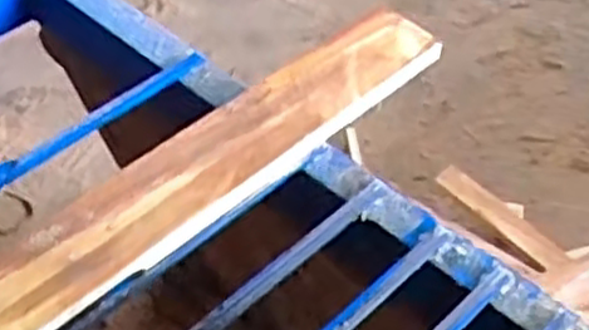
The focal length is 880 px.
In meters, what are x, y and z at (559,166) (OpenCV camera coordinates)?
(0.604, 0.003, 1.987)

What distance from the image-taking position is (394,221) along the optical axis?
68.3 centimetres

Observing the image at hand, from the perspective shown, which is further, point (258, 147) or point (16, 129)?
point (16, 129)

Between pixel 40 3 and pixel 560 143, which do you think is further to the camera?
pixel 560 143

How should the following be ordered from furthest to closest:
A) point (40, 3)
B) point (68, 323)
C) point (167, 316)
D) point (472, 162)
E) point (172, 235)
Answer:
point (472, 162) → point (167, 316) → point (40, 3) → point (172, 235) → point (68, 323)

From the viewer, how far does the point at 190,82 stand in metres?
0.787

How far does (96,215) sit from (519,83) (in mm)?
1741

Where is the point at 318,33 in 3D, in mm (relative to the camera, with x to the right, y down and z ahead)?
(67, -368, 2477)

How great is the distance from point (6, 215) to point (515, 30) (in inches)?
54.70

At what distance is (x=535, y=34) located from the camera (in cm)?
238.1

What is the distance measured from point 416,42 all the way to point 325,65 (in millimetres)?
94

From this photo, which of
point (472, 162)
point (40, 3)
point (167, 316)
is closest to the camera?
point (40, 3)

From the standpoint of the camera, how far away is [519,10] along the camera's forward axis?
245.4 centimetres

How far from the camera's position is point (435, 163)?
2010 mm

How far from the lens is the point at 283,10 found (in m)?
2.487

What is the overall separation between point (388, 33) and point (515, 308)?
290mm

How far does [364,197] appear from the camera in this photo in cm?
69.1

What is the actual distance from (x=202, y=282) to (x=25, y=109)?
0.685 metres

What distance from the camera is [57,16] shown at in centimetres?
92.2

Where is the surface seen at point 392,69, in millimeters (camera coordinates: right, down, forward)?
(87, -85, 785)

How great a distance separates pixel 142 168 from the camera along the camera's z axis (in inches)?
26.18

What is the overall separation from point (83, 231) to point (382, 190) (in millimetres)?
231

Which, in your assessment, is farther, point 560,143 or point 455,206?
point 560,143
